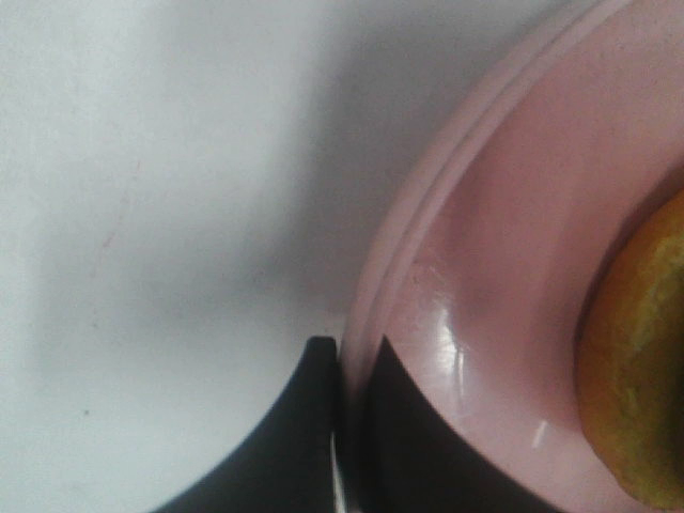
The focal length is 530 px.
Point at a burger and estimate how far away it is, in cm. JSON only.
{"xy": [641, 364], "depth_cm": 12.9}
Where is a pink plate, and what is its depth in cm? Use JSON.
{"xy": [502, 214], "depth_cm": 12.2}
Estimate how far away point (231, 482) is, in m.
0.065
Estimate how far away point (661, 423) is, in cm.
12.8
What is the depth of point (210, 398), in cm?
14.7
